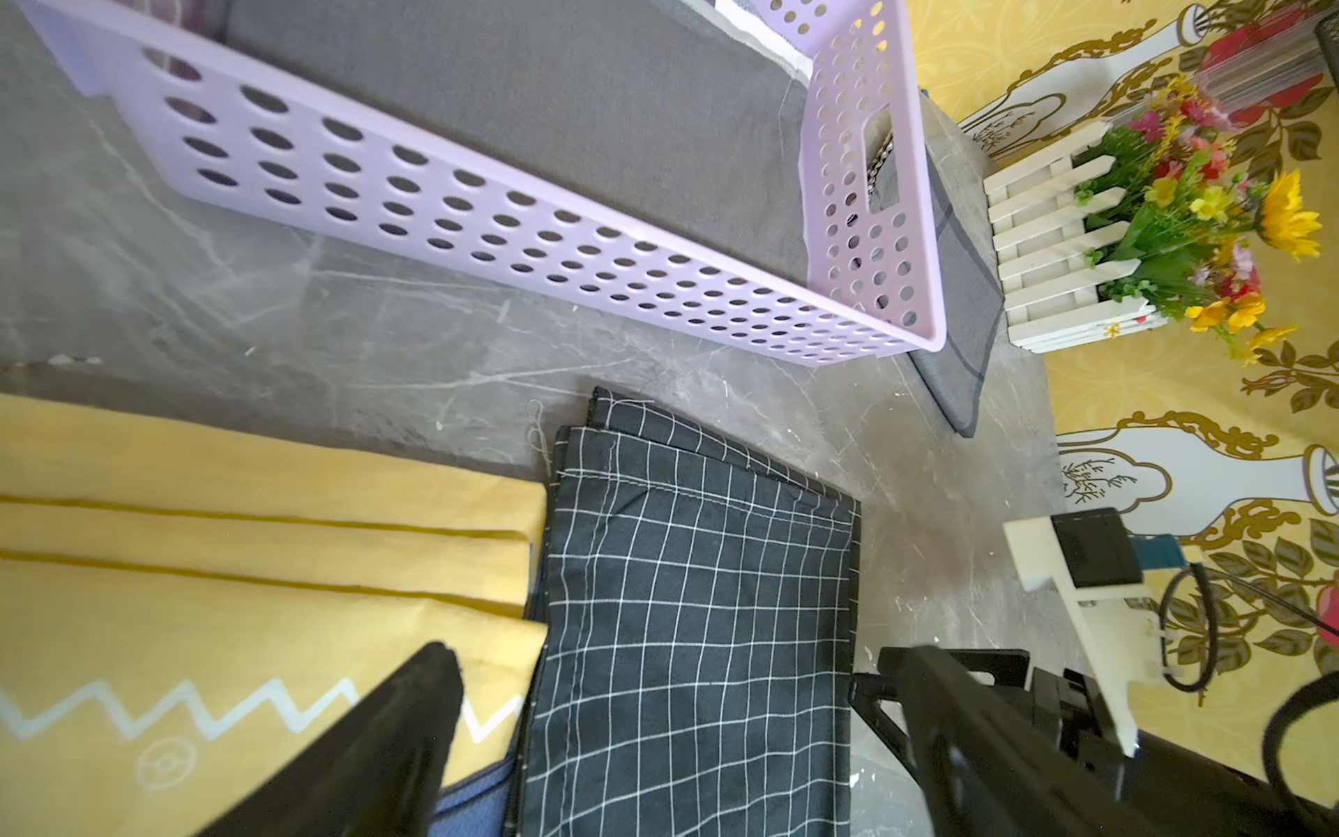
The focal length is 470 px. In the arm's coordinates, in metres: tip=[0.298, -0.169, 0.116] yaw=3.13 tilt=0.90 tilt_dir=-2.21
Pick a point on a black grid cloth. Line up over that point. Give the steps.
Black grid cloth: pixel (690, 734)
Spot straight below the gripper: (520, 604)
Error right in the picture ≈ 0.088 m
Error up in the picture ≈ -0.064 m
Picture right, in the arm's axes = (cos(yaw), sin(yaw)) = (cos(3.13), sin(3.13)) = (-1.000, 0.012)
Picture up, in the arm's axes = (-sin(yaw), cos(yaw)) = (-0.012, -1.000)
Move = error right × picture right + error up × picture up = 0.088 × (-1.000, 0.012) + (-0.064) × (-0.012, -1.000) = (-0.087, 0.065) m
Target = tip + move = (0.298, -0.169) + (-0.087, 0.065) = (0.211, -0.104) m
Length of the move = √((-0.087)² + 0.065²) = 0.109 m
Already lined up (within 0.02 m)? 0.109 ≥ 0.02, so no
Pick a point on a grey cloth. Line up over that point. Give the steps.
Grey cloth: pixel (611, 94)
Spot straight below the gripper: (520, 604)
Error right in the picture ≈ 0.028 m
Error up in the picture ≈ 0.214 m
Picture right, in the arm's axes = (cos(yaw), sin(yaw)) = (cos(3.13), sin(3.13)) = (-1.000, 0.012)
Picture up, in the arm's axes = (-sin(yaw), cos(yaw)) = (-0.012, -1.000)
Move = error right × picture right + error up × picture up = 0.028 × (-1.000, 0.012) + 0.214 × (-0.012, -1.000) = (-0.031, -0.214) m
Target = tip + move = (0.298, -0.169) + (-0.031, -0.214) = (0.267, -0.383) m
Length of the move = √((-0.031)² + (-0.214)²) = 0.216 m
Already lined up (within 0.02 m)? 0.216 ≥ 0.02, so no
